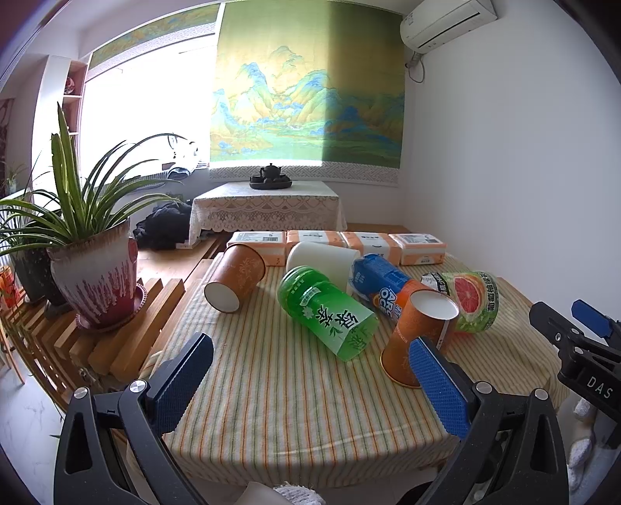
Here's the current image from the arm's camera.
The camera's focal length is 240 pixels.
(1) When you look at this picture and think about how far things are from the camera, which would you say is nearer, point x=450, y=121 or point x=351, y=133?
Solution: Point x=450, y=121.
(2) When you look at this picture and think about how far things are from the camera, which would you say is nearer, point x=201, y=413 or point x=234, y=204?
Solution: Point x=201, y=413.
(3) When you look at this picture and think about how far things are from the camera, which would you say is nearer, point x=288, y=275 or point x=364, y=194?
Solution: Point x=288, y=275.
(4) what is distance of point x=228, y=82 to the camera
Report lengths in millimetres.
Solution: 1328 millimetres.
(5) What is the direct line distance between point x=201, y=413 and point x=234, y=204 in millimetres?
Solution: 1041 millimetres.
